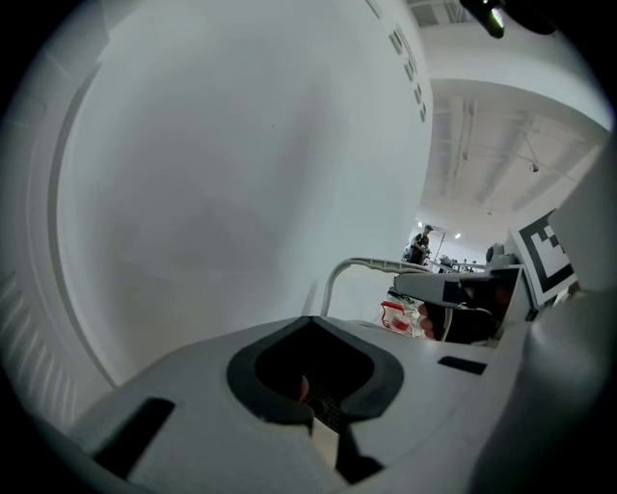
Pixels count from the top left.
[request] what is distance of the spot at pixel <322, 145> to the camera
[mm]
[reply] 175 millimetres.
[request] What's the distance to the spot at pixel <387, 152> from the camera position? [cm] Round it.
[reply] 31 centimetres.
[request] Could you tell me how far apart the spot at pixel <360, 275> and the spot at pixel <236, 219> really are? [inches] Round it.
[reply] 15 inches.
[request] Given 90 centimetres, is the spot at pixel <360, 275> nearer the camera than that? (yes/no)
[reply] Yes.
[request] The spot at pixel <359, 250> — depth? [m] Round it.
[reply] 0.36 metres.
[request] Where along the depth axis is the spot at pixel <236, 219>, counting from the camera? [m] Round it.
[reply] 0.14 metres.
